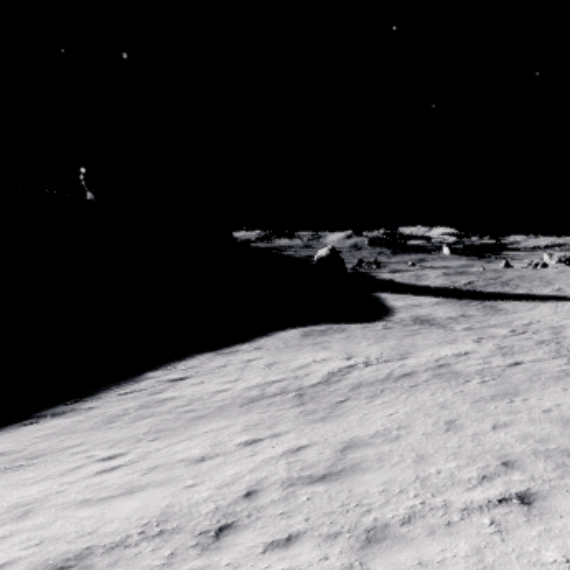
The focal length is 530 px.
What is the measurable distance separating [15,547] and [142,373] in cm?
1522

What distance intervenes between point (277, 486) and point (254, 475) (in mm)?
889

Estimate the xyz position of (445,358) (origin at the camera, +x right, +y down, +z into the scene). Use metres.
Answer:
(5.83, 2.81, 19.54)

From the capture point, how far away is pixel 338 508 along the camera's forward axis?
757 centimetres

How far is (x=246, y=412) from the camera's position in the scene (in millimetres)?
14844

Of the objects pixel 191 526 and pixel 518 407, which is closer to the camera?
pixel 191 526

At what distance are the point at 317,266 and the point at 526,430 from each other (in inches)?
2564

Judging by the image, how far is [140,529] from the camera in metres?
7.70

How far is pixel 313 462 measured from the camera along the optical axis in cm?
986

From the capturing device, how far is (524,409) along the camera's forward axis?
11575 millimetres

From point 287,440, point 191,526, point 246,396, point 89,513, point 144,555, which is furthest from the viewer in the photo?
point 246,396

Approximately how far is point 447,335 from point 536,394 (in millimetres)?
14128

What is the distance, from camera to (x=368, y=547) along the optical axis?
6.28 metres

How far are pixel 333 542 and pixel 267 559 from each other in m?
0.87

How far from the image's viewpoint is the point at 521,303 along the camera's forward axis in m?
41.0

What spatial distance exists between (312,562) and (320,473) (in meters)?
3.08

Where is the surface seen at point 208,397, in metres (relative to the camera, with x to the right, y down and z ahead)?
(-2.62, 3.91, 17.45)

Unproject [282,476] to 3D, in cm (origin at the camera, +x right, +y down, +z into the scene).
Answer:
(-6, 352, 928)

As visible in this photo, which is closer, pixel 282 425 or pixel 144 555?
pixel 144 555

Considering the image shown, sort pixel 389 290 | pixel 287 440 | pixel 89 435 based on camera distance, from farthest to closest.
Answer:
pixel 389 290, pixel 89 435, pixel 287 440

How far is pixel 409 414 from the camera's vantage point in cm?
1230

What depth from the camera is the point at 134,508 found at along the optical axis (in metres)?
8.64
